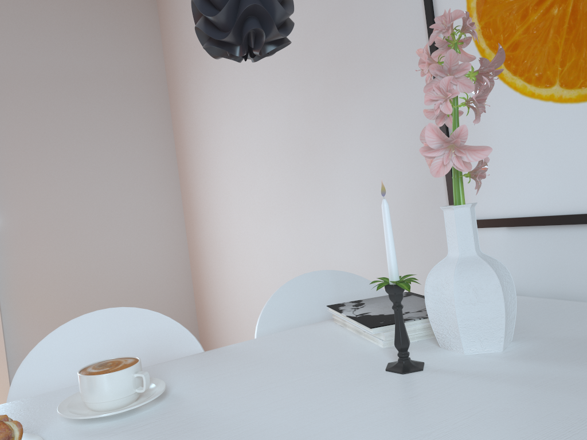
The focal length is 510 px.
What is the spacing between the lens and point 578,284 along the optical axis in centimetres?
109

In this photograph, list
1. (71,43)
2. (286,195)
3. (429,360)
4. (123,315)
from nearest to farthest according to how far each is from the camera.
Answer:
1. (429,360)
2. (123,315)
3. (286,195)
4. (71,43)

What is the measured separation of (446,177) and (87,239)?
2.35m

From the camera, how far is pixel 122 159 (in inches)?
125

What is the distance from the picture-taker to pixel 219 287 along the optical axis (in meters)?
2.95

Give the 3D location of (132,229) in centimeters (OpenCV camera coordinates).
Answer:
(-91, 9, 319)

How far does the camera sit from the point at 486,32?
1209mm

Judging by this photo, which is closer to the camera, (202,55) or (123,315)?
(123,315)

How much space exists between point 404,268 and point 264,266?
0.96 meters

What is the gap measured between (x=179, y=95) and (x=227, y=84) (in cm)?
73

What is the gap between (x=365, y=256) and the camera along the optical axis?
1.72 m

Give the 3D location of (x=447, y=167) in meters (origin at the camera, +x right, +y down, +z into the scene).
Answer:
(0.27, -0.07, 0.80)

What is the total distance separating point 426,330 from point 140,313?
2.02 ft

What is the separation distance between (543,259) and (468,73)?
52cm

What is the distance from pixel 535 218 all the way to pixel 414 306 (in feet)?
1.21

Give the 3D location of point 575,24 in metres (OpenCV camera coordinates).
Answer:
(0.60, -0.38, 1.03)

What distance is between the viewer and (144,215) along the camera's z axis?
323 cm

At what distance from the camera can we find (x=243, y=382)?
0.82 m

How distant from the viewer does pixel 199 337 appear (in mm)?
3359

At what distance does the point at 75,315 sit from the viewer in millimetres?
3007

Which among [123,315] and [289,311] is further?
[289,311]

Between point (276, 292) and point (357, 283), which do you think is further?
point (357, 283)

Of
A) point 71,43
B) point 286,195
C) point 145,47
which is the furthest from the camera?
point 145,47
